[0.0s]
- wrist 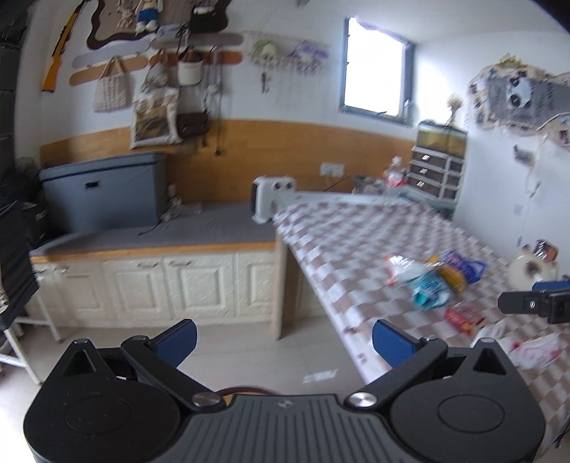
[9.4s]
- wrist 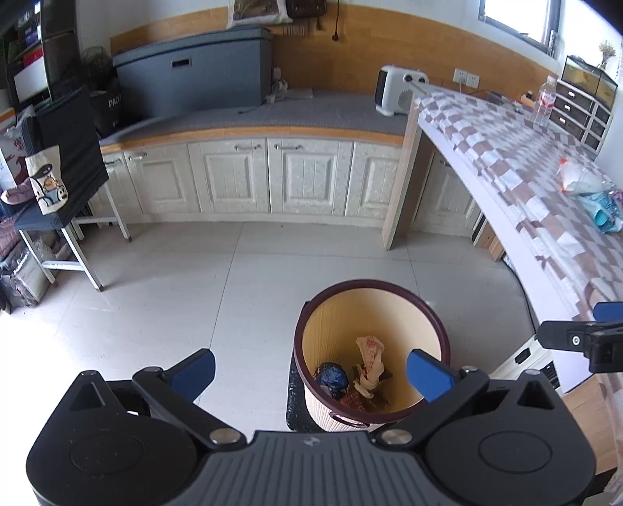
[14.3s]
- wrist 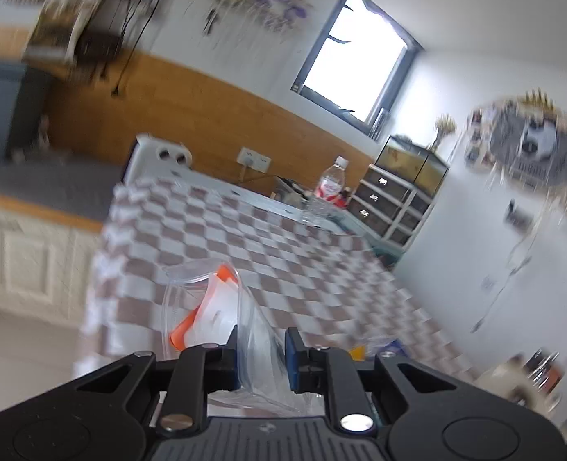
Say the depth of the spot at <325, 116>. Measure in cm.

Maybe 158.4 cm.

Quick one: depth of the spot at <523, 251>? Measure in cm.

Its depth is about 92.0 cm.

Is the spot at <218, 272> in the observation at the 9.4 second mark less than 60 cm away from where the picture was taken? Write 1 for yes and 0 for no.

0

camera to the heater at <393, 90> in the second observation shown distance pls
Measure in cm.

Looks like 98.9 cm.

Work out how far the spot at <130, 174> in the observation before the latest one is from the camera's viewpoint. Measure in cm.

That's 112.7 cm.

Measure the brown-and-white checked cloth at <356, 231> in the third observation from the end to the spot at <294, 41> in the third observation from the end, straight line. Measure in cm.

I get 141.1 cm.

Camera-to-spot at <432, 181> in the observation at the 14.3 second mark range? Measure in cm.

It's roughly 131.5 cm from the lens.

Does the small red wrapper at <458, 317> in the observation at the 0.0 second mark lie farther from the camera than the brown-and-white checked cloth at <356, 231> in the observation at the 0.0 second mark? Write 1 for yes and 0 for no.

0

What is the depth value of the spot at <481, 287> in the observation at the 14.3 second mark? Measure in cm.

Close to 104.4 cm.

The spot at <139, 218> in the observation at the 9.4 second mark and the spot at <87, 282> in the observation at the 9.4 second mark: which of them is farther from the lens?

That would be the spot at <139, 218> in the observation at the 9.4 second mark.

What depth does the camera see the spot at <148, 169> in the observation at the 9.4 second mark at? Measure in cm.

111.7 cm or so.

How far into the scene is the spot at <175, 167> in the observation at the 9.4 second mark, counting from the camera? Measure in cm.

Around 112.1 cm.

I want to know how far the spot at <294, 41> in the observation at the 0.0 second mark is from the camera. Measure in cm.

Approximately 126.8 cm.

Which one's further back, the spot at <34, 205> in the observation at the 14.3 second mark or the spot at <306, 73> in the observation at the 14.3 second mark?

The spot at <306, 73> in the observation at the 14.3 second mark is the farther one.

